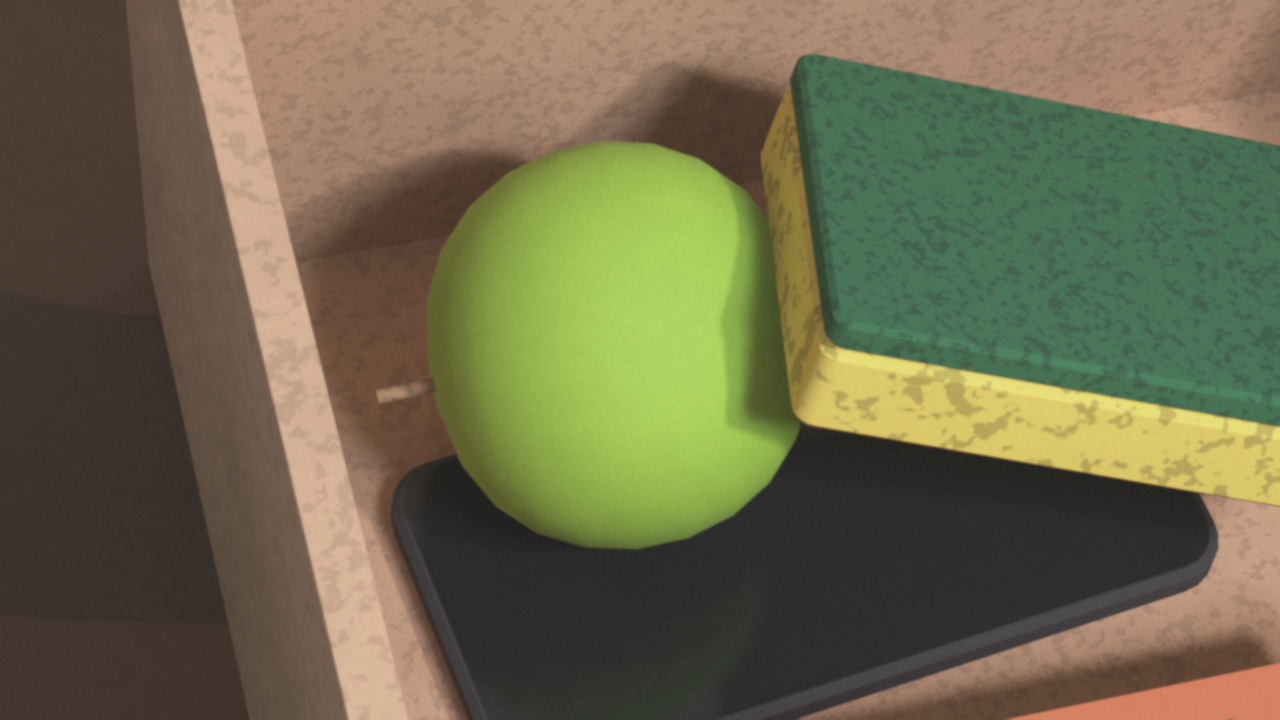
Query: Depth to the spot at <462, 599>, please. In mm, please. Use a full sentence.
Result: The camera is separated from the spot at <462, 599> by 641 mm.
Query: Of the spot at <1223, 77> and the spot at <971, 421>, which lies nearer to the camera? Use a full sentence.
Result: Comparing the spot at <1223, 77> with the spot at <971, 421>, the nearer to the camera is the spot at <971, 421>.
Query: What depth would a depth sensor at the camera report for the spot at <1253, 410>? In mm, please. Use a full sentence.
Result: The camera is separated from the spot at <1253, 410> by 586 mm.
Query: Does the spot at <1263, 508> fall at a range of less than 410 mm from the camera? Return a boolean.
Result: False
